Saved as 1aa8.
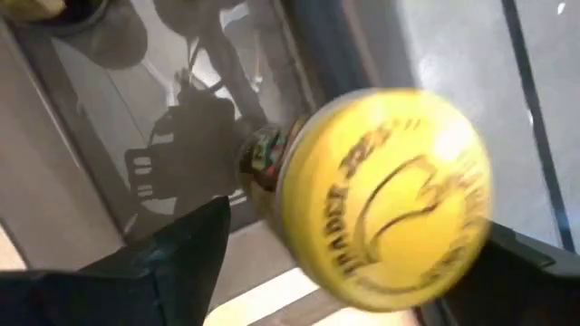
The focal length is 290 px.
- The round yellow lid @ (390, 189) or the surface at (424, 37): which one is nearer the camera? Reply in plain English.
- Comparing the round yellow lid @ (390, 189) and the surface at (424, 37), the smaller distance from the camera belongs to the round yellow lid @ (390, 189).
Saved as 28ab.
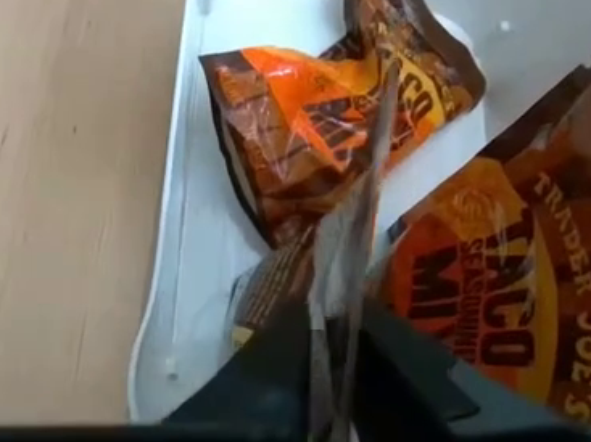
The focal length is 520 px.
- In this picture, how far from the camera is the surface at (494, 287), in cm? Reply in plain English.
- The estimated depth of the surface at (494, 287) from the camera is 12.5 cm.
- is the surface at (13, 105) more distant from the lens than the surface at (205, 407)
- Yep
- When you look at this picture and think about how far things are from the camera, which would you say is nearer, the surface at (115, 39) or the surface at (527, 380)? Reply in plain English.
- Comparing the surface at (115, 39) with the surface at (527, 380), the nearer to the camera is the surface at (527, 380).
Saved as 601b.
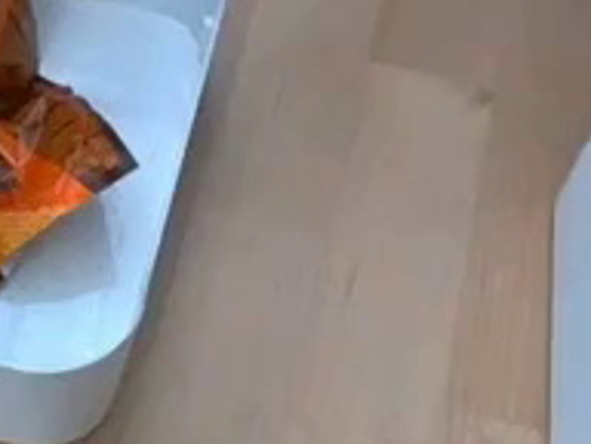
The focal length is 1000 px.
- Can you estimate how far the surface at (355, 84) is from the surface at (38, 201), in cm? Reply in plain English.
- The straight-line distance between the surface at (38, 201) and the surface at (355, 84) is 13.9 cm.
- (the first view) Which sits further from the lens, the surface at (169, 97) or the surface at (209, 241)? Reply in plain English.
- Between the surface at (209, 241) and the surface at (169, 97), the one lying at greater depth is the surface at (169, 97).
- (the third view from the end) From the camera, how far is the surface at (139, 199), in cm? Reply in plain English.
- The distance between the camera and the surface at (139, 199) comes out to 15.3 cm.
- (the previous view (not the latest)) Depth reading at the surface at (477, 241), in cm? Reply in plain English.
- The photo places the surface at (477, 241) at a depth of 13.3 cm.
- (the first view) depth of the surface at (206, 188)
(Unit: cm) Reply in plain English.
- The camera is separated from the surface at (206, 188) by 16.0 cm.
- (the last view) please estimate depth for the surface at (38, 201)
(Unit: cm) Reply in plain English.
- Relative to the camera, the surface at (38, 201) sits at a depth of 30.6 cm.
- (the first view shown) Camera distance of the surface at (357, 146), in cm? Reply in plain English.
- Looking through the camera, the surface at (357, 146) is about 6.0 cm away.
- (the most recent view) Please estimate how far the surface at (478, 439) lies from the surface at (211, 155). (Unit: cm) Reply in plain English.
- The segment joining the surface at (478, 439) and the surface at (211, 155) has a length of 13.3 cm.
